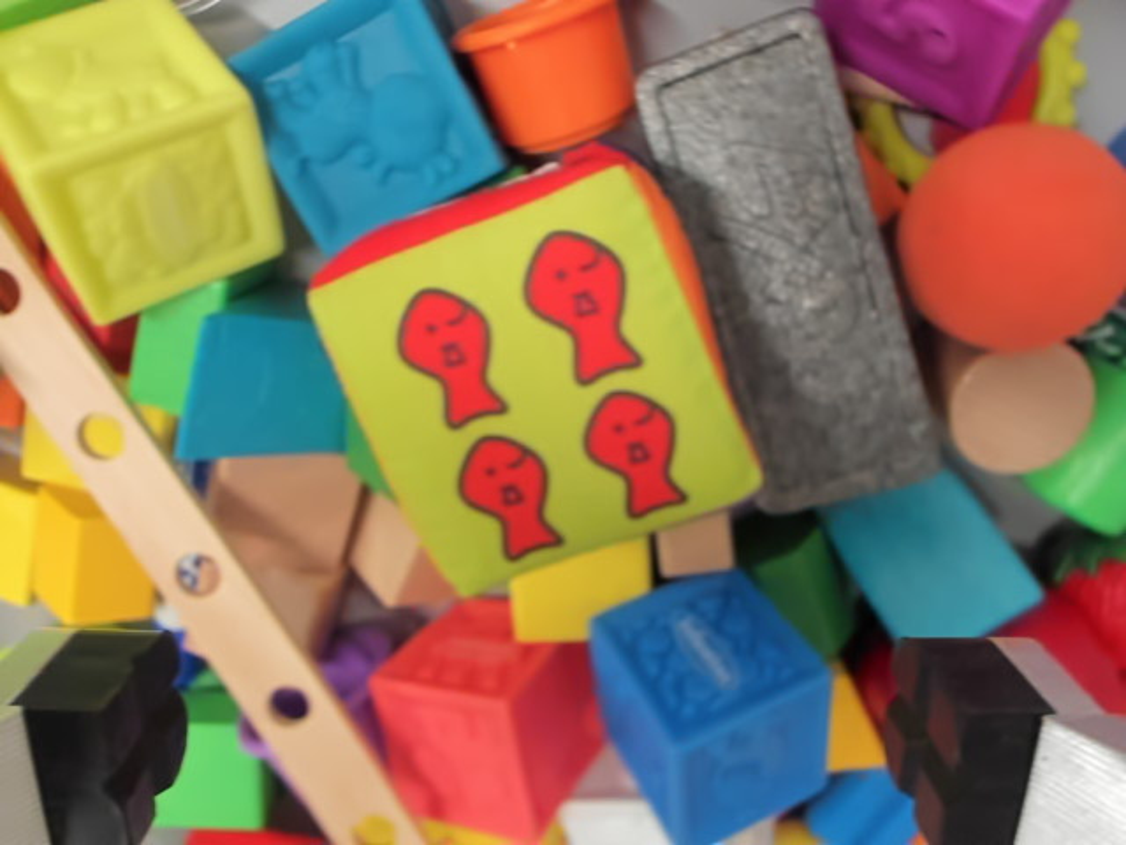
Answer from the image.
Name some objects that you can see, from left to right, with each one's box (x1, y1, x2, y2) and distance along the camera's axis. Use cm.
wooden strip with holes: [0, 218, 424, 845]; 26.7 cm
yellow rubber block: [21, 407, 176, 489]; 30.0 cm
yellow rubber block: [32, 486, 155, 625]; 29.8 cm
green wooden block: [128, 264, 273, 415]; 26.3 cm
green wooden block: [155, 687, 276, 829]; 32.3 cm
blue rubber block: [176, 287, 345, 461]; 26.5 cm
blue rubber block: [230, 0, 505, 254]; 23.5 cm
green wooden block: [345, 410, 394, 498]; 28.7 cm
red rubber block: [371, 599, 603, 841]; 27.7 cm
orange plastic cup: [454, 0, 633, 153]; 24.0 cm
yellow rubber block: [510, 539, 651, 643]; 28.7 cm
blue rubber block: [591, 572, 830, 845]; 24.9 cm
green wooden block: [734, 512, 855, 658]; 28.7 cm
blue rubber block: [806, 769, 918, 845]; 31.9 cm
purple rubber block: [816, 0, 1070, 129]; 22.2 cm
blue rubber block: [820, 470, 1043, 637]; 27.9 cm
yellow rubber block: [827, 662, 887, 773]; 30.6 cm
orange ball: [899, 123, 1126, 352]; 22.1 cm

